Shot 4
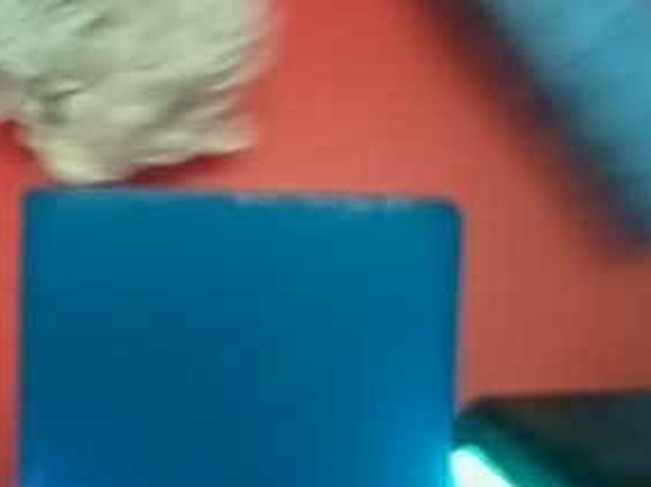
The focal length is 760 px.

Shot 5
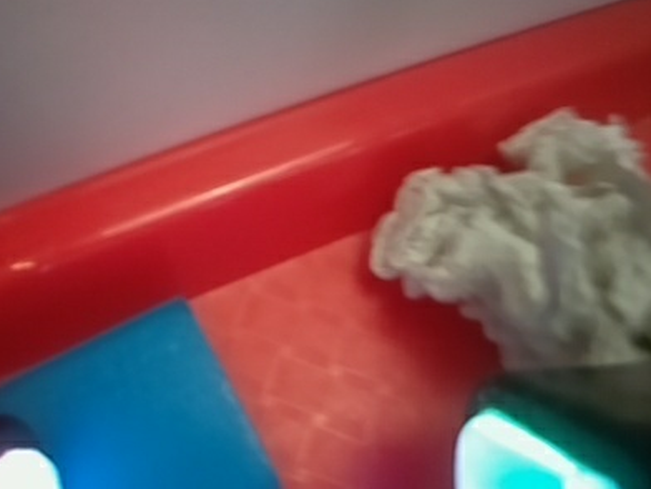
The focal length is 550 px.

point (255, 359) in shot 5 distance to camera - 8.3 centimeters
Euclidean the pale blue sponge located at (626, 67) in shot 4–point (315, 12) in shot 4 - 5.4 centimeters
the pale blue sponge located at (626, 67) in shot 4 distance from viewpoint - 13.0 centimeters
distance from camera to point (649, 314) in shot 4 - 14.1 centimeters
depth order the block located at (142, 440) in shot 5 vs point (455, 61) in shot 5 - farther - point (455, 61) in shot 5
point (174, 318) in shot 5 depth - 8.0 centimeters
